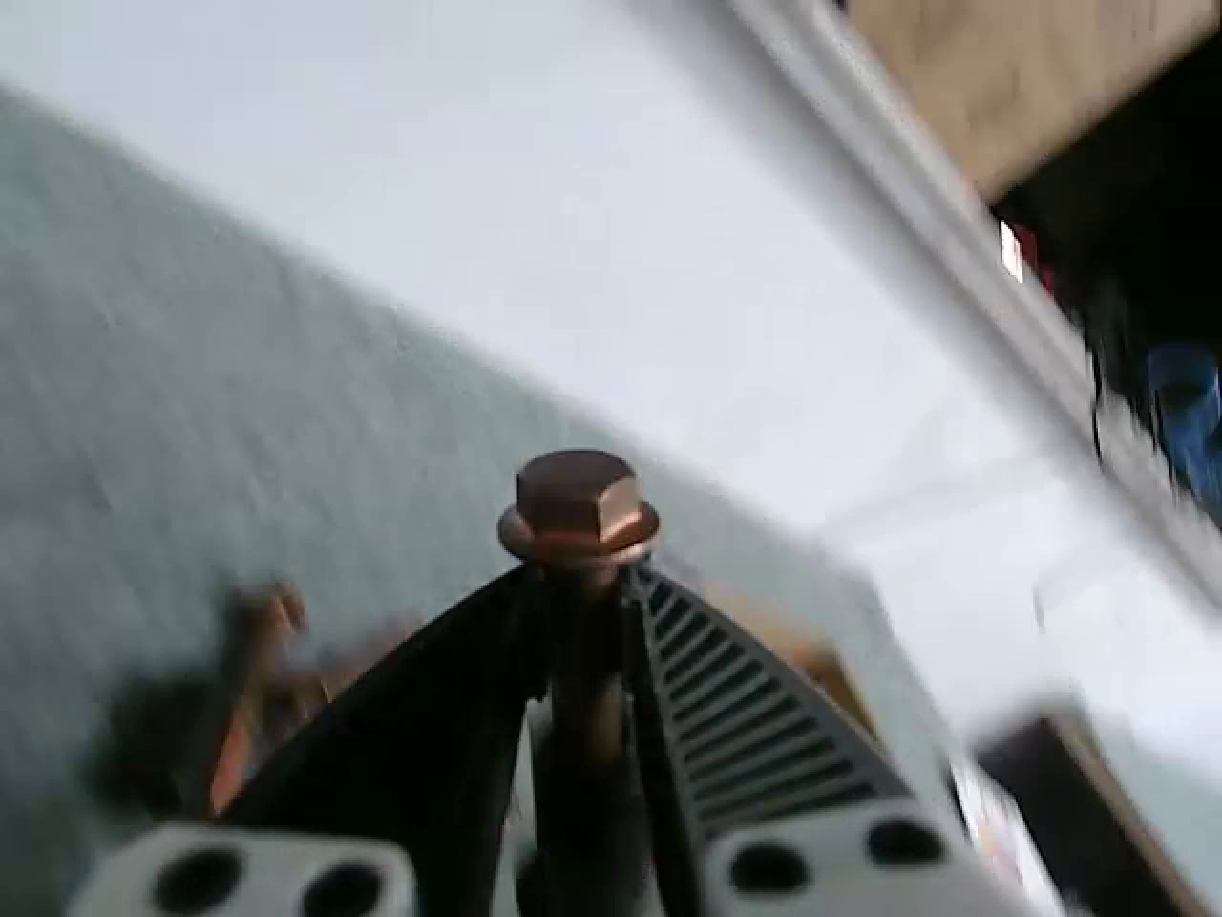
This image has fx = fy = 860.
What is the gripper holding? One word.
Bolt
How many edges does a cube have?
Twelve edges
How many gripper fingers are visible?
Two gripper fingers are visible.
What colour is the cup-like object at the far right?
Blue
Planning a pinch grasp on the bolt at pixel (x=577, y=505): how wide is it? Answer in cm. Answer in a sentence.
My estimate is 2.1 centimeters.
